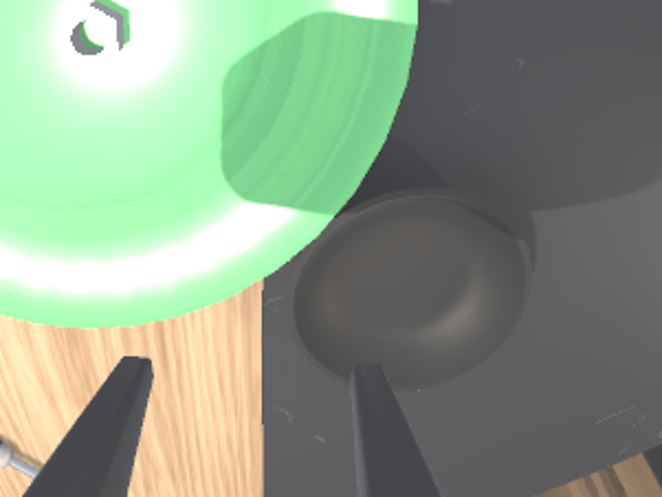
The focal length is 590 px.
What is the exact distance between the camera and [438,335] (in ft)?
0.853

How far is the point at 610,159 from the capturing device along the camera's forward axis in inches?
9.03

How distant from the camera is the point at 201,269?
0.217m

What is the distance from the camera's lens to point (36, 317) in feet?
0.713

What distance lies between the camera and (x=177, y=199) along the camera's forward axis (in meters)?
0.212

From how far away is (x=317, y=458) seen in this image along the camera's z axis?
0.310 meters

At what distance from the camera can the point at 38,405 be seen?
10.76 inches
